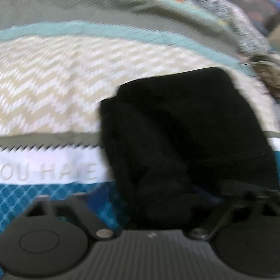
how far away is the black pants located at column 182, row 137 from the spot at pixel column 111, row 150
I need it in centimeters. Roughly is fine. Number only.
7

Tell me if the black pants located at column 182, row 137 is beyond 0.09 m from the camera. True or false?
true

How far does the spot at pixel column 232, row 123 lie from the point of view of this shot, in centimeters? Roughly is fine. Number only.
15

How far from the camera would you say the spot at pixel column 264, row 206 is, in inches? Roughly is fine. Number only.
3

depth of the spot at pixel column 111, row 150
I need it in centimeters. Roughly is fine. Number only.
17

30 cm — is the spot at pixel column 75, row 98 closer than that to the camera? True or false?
true

